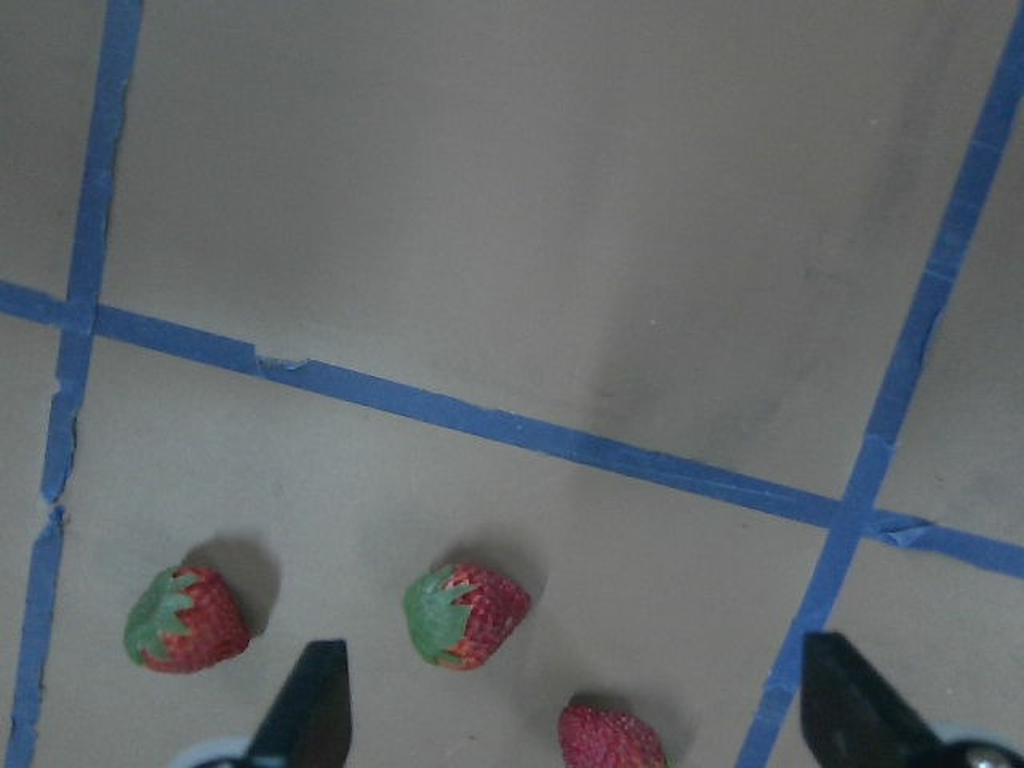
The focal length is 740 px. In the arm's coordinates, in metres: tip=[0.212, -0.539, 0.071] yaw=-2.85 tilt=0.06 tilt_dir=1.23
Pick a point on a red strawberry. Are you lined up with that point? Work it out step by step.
Red strawberry: pixel (186, 624)
Where the gripper would land: (563, 535)
Offset right in the picture: about -0.110 m
Offset up in the picture: about -0.016 m
Picture right, in the arm's axes = (cos(yaw), sin(yaw)) = (cos(-2.85), sin(-2.85)) = (-0.958, -0.287)
Picture up, in the arm's axes = (-sin(yaw), cos(yaw)) = (0.287, -0.958)
Move = offset right * picture right + offset up * picture up = -0.110 * (-0.958, -0.287) + (-0.016) * (0.287, -0.958) = (0.101, 0.047) m
Target = tip + move = (0.212, -0.539) + (0.101, 0.047) = (0.313, -0.492) m
Distance to move = sqrt(0.101^2 + 0.047^2) = 0.111 m
Lined up (within 0.02 m)? 0.111 >= 0.02, so no
